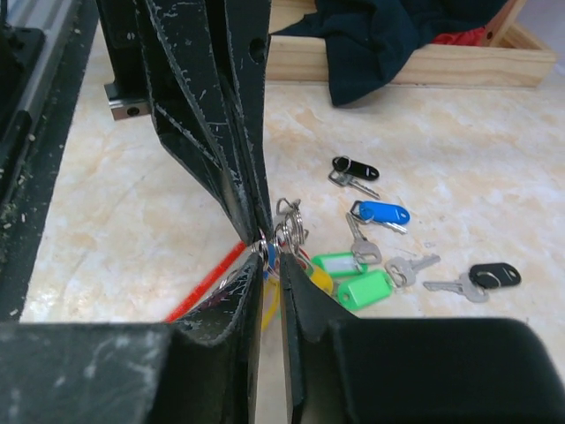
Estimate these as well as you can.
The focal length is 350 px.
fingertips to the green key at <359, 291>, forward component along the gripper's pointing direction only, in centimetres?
4.1 cm

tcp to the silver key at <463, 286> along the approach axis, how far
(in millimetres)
54 mm

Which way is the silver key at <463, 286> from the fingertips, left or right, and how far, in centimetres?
Right 15.2 cm

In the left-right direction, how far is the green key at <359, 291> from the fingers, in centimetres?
Right 6.2 cm

